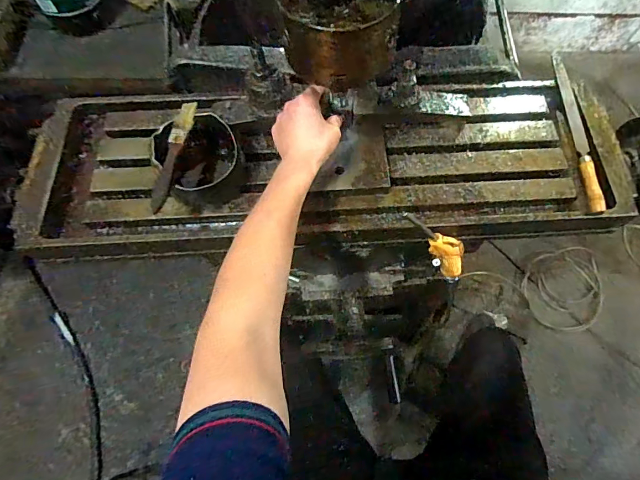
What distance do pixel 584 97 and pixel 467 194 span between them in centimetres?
26.9

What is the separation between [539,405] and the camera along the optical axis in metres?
1.203

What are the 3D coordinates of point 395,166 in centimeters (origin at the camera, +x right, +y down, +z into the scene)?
(10.5, -10.1, 53.2)

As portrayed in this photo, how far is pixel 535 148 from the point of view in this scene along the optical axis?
542 millimetres

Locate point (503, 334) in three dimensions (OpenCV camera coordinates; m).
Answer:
(0.515, 0.265, 1.055)

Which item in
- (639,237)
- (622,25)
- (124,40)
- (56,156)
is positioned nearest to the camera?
(56,156)

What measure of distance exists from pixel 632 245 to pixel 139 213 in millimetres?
1674

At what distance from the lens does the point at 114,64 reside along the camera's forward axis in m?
1.219

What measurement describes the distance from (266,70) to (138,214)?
24.0cm

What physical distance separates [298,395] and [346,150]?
0.375 metres

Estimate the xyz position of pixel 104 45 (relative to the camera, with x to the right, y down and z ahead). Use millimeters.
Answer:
(-614, -564, 1203)

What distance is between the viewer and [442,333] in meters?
1.130

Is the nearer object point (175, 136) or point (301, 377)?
point (175, 136)

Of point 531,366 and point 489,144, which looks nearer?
point 489,144

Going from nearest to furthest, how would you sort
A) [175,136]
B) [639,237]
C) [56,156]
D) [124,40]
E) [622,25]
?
1. [175,136]
2. [56,156]
3. [124,40]
4. [639,237]
5. [622,25]

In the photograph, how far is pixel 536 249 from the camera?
4.499 ft

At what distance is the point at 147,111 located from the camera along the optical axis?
654 millimetres

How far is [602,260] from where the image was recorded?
1453 millimetres

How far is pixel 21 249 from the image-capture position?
0.505 meters

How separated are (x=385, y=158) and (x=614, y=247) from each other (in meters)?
1.398

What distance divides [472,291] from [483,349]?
0.199 metres

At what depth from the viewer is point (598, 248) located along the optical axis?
56.68 inches

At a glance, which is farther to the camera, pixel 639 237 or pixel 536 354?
pixel 639 237
